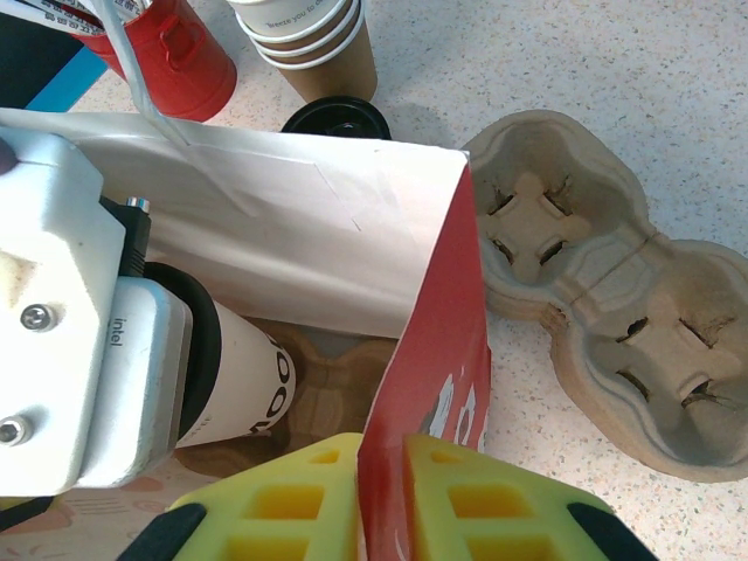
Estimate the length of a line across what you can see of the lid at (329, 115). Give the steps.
Real size ≈ 7.1 cm
Edges: (294, 113), (383, 119)
Apparent size = √((383 − 294)² + (119 − 113)²) = 89 px
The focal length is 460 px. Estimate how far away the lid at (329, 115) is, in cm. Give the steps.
Distance = focal length × real size ÷ apparent size = 460 × 7.1 ÷ 89 = 36.7 cm
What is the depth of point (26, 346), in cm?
8.3
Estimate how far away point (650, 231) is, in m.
0.23
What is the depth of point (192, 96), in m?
0.42
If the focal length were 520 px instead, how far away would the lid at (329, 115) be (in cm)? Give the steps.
Distance = focal length × real size ÷ apparent size = 520 × 7.1 ÷ 89 = 41.5 cm
